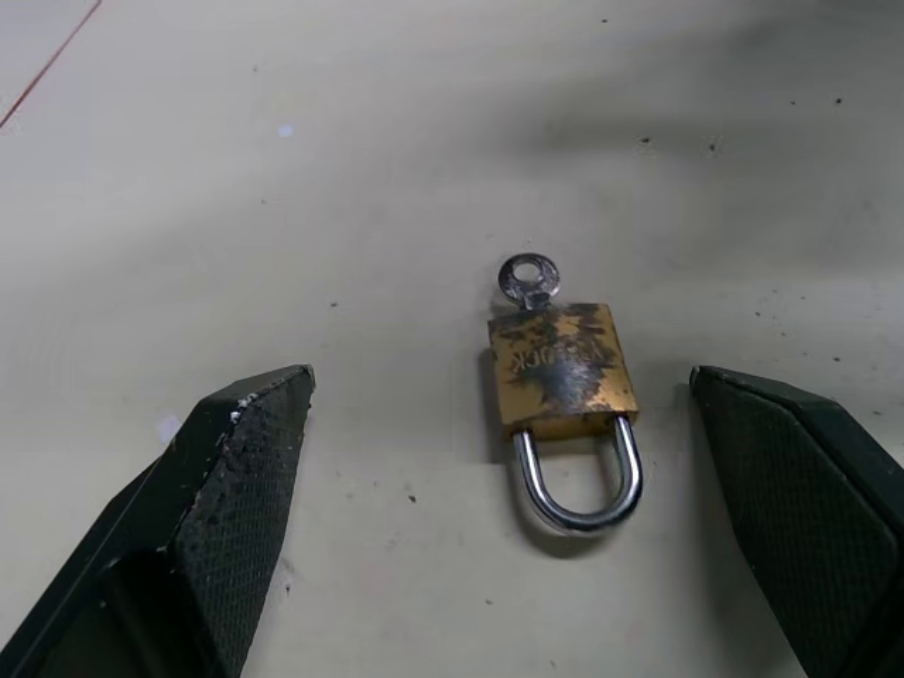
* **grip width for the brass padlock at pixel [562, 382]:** 2.2 cm
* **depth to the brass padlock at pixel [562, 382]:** 9.1 cm
